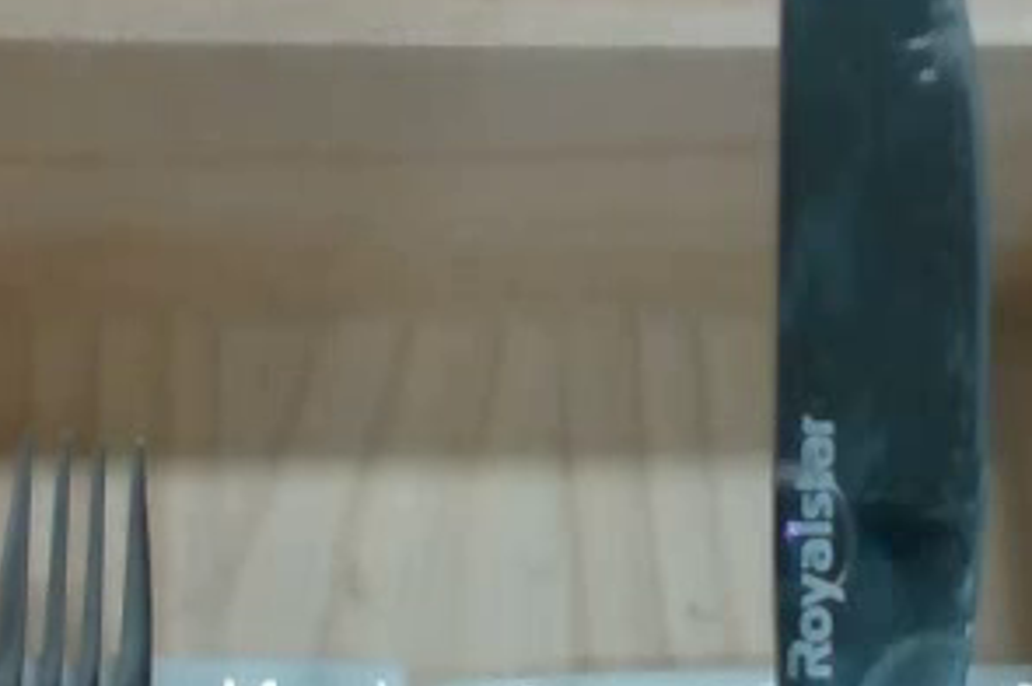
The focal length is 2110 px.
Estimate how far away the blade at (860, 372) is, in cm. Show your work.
Physical span ≈ 1.7 cm
Edge pixels: (778, 372), (984, 372)
Apparent span = 984 − 778 = 206 px
Depth = focal length × physical span / apparent span = 2110 × 1.7 / 206 = 17.4 cm
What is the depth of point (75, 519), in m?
0.384
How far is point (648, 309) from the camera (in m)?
0.403
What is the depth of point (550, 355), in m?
0.403
